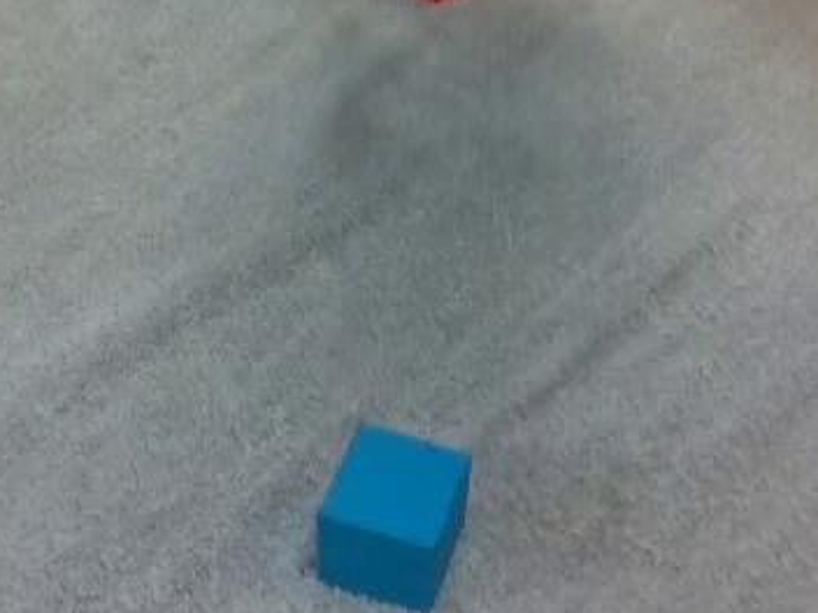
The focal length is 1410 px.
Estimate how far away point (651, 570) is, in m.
0.444
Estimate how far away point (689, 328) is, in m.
0.507
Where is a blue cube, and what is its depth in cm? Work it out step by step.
Location: (389, 521)
Opposite edges: (366, 596), (415, 440)
Size in the image = √((415 − 366)² + (596 − 440)²) = 164 px
Actual size ≈ 5.0 cm
Depth = focal length × actual size ÷ size in the image = 1410 × 5.0 ÷ 164 = 43.0 cm
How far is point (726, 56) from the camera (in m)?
0.603
